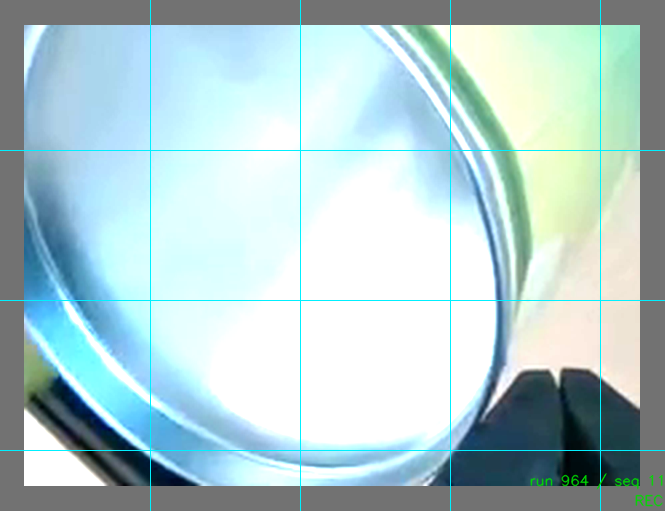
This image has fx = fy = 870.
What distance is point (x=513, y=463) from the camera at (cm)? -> 7.5 centimetres.
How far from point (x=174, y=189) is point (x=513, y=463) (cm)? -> 8.0 centimetres.
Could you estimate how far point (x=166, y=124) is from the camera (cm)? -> 13.3 centimetres.
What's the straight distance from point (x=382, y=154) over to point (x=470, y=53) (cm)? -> 2.1 centimetres.
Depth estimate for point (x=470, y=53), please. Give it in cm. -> 10.4 centimetres.
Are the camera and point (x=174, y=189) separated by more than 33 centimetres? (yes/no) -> No.
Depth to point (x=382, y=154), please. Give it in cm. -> 11.9 centimetres.
